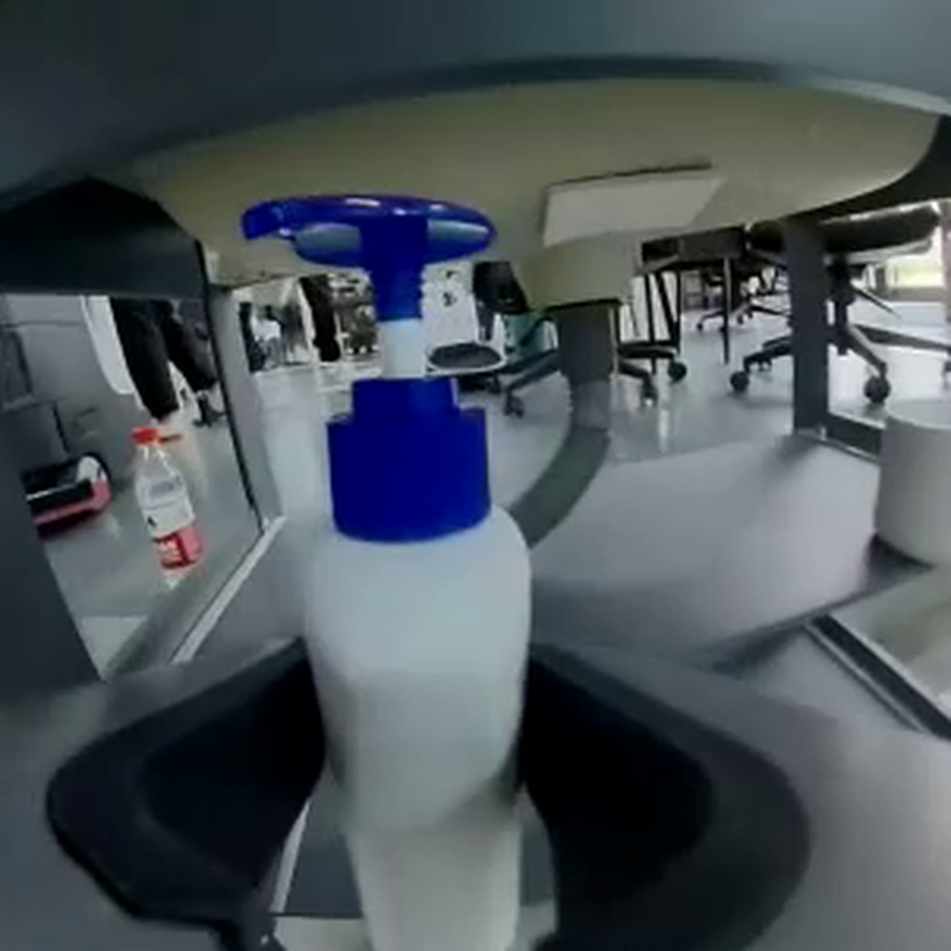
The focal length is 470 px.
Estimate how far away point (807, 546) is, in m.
0.284
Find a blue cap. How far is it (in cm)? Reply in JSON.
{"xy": [404, 455], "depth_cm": 7.6}
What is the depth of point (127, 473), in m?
1.144
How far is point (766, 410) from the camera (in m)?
0.972
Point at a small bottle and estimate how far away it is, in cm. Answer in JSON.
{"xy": [162, 486], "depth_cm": 55.0}
